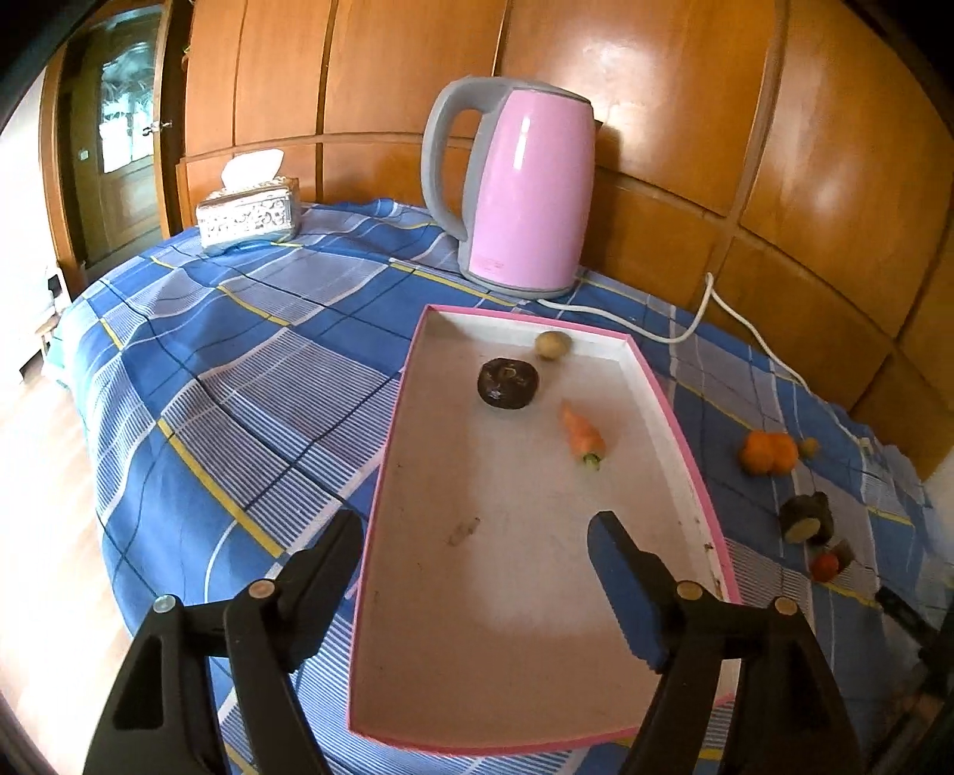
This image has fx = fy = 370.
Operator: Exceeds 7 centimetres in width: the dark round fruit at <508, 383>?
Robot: No
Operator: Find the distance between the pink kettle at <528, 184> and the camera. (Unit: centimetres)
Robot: 30.7 centimetres
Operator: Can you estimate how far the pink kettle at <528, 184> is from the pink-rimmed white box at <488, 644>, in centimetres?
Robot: 37.4 centimetres
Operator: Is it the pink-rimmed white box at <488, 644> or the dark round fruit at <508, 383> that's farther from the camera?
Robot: The dark round fruit
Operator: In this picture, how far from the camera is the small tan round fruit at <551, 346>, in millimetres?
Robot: 293 millimetres
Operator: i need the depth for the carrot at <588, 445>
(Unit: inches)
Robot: 8.9 inches
